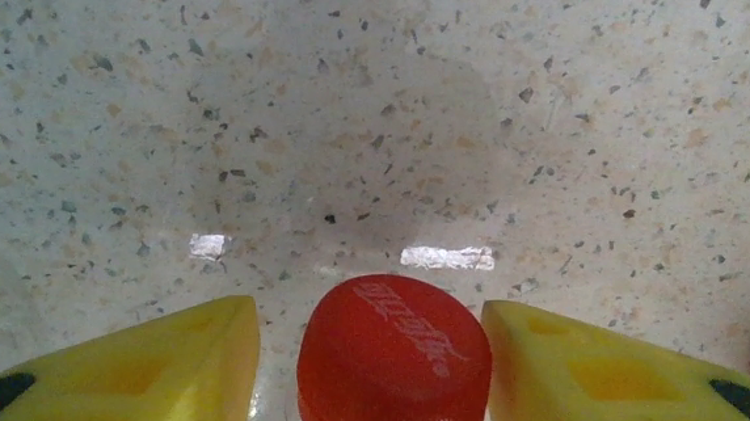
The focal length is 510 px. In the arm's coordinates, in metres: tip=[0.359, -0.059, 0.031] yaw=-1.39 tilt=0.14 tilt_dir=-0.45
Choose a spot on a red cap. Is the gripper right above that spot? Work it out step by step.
Red cap: pixel (394, 367)
Going straight down, the gripper lands at: (367, 325)
Error right in the image ≈ 0.003 m
Error up in the image ≈ 0.009 m, after correcting for the viewing angle (in raw pixels, the point is below the landing spot)
Image right, in the arm's axes = (cos(yaw), sin(yaw)) = (cos(-1.39), sin(-1.39)) = (0.180, -0.984)
Image up, in the arm's axes = (-sin(yaw), cos(yaw)) = (0.984, 0.180)
Move = error right × image right + error up × image up = 0.003 × (0.180, -0.984) + 0.009 × (0.984, 0.180) = (0.009, -0.001) m
New position = tip + move = (0.359, -0.059) + (0.009, -0.001) = (0.368, -0.060) m
Length of the move = √(0.009² + (-0.001)²) = 0.009 m
Lined up (within 0.02 m)? 0.009 < 0.02, so yes
